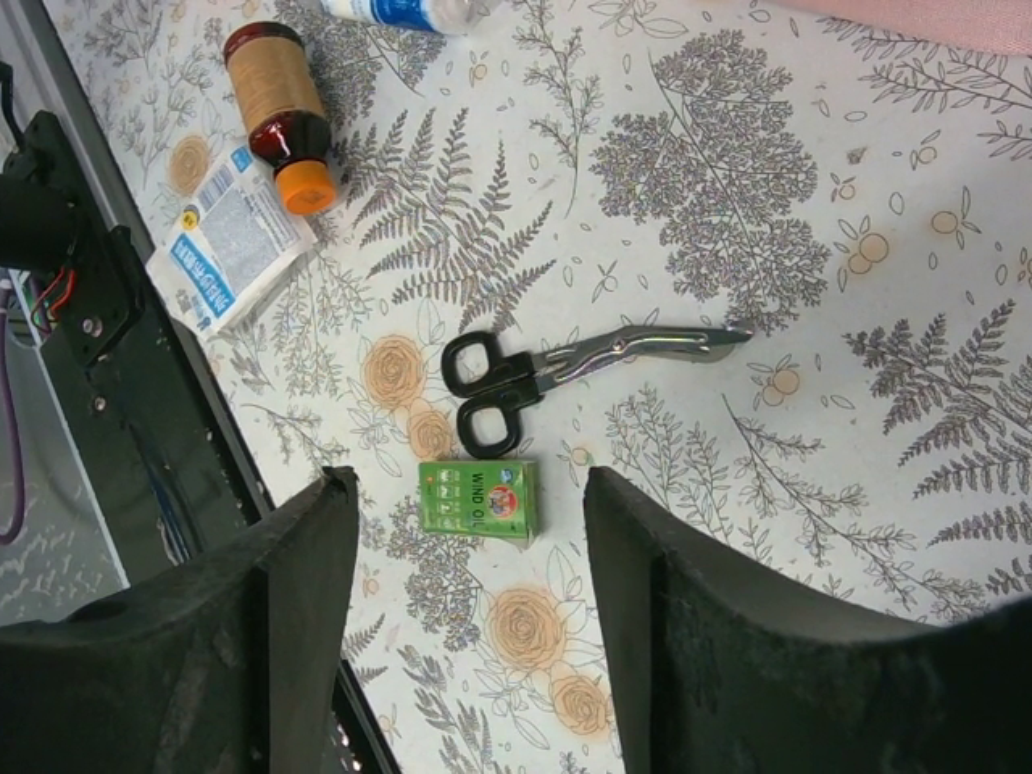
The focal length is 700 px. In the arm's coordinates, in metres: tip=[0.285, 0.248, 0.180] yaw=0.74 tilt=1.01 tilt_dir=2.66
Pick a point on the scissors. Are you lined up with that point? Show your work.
Scissors: at (521, 374)
Where the gripper would land if lowered vertically: (670, 452)
Error right in the picture ≈ -0.068 m
Error up in the picture ≈ 0.037 m
Picture right, in the arm's axes = (cos(yaw), sin(yaw)) = (cos(0.74), sin(0.74)) = (0.738, 0.674)
Picture up, in the arm's axes = (-sin(yaw), cos(yaw)) = (-0.674, 0.738)
Move = error right × picture right + error up × picture up = -0.068 × (0.738, 0.674) + 0.037 × (-0.674, 0.738) = (-0.075, -0.019) m
Target = tip + move = (0.285, 0.248) + (-0.075, -0.019) = (0.210, 0.229) m
Distance to move = √((-0.075)² + (-0.019)²) = 0.077 m
Lined up (within 0.02 m)? 0.077 ≥ 0.02, so no
